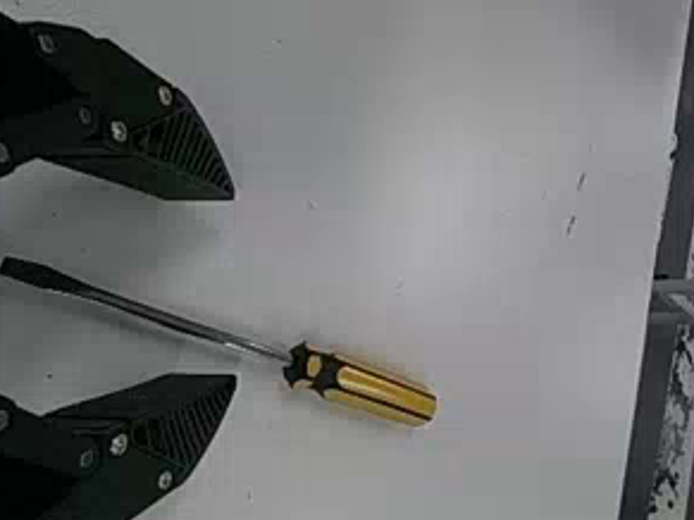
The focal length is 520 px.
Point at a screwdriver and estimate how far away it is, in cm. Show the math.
Position in the image: (349, 382)
Opposite edges: (0, 266), (434, 411)
Apparent span = √((434 - 0)² + (411 - 266)²) = 458 px
Actual span ≈ 17.8 cm
Distance = focal length × actual span / apparent span = 520 × 17.8 / 458 = 20.2 cm
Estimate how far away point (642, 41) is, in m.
0.453
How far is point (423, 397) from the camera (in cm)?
24.7
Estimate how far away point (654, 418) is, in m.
2.197
